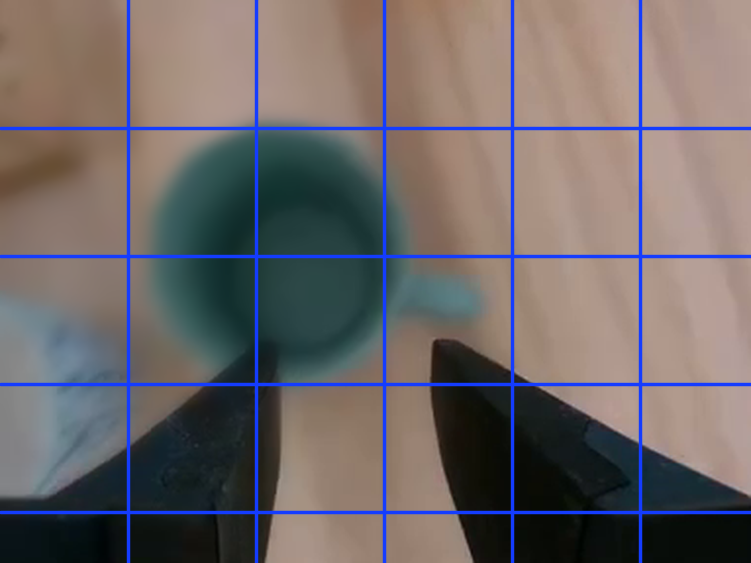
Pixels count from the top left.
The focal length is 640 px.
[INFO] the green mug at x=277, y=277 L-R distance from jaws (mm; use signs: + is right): -22
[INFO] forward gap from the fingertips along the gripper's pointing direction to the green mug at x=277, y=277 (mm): 180
